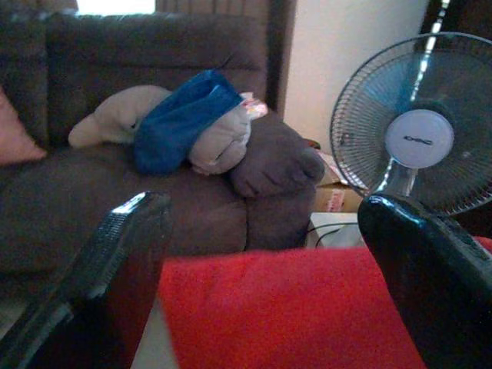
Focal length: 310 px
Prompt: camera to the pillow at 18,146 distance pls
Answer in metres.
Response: 0.952 m

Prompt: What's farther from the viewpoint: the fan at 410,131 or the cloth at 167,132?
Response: the cloth

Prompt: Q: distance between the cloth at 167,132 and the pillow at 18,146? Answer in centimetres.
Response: 49.1 cm

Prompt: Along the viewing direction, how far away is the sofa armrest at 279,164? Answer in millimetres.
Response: 869 mm

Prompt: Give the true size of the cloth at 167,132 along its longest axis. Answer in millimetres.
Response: 383 mm

